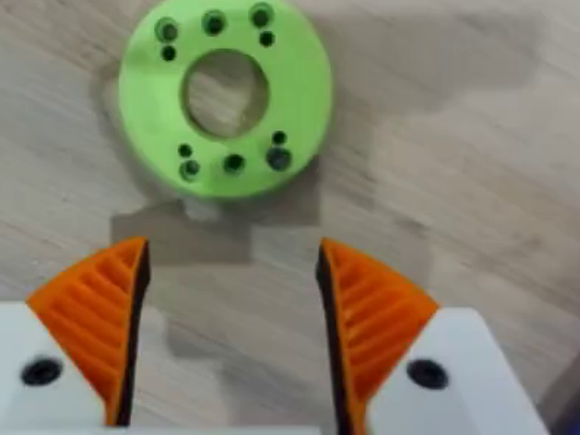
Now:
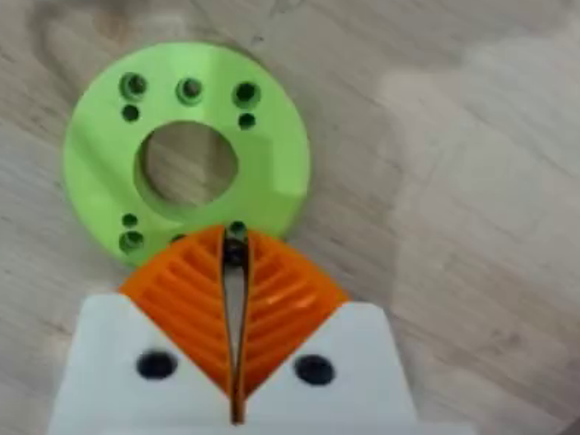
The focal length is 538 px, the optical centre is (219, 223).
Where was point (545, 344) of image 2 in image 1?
[565, 244]
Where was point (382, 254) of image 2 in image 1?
[402, 163]
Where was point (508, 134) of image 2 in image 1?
[506, 41]
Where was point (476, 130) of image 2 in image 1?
[476, 39]
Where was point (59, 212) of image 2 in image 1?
[109, 140]
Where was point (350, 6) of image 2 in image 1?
out of view
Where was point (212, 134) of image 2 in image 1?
[240, 56]
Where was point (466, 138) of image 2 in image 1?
[467, 48]
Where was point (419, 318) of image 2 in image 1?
[442, 224]
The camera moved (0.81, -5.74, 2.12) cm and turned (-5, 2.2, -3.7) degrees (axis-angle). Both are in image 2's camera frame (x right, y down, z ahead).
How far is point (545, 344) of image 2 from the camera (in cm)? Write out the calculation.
In image 1: (565, 244)
Lens distortion: small
With the camera's turn undone = (565, 244) rotated by (5, -2.2, 3.7) degrees = (536, 218)
Parallax in y = 218 - 344 = -126 px
Pixels from centre = 218 - 223 = -5 px
Depth = (focal length · move down - pixels from centre · move ahead) / parallax = (538 · (-5.74) - (-5) · 2.12) / (-126) = (-3088.12 - (-10.6)) / (-126) = -3077.52 / (-126) = 24.4 cm
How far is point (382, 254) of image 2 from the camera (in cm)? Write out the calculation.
In image 1: (402, 163)
Lens distortion: small
With the camera's turn undone = (402, 163) rotated by (5, -2.2, 3.7) degrees = (386, 127)
Parallax in y = 127 - 254 = -127 px
Pixels from centre = 127 - 223 = -96 px
Depth = (focal length · move down - pixels from centre · move ahead) / parallax = (538 · (-5.74) - (-96) · 2.12) / (-127) = (-3088.12 - (-203.52)) / (-127) = -2884.6 / (-127) = 22.7 cm
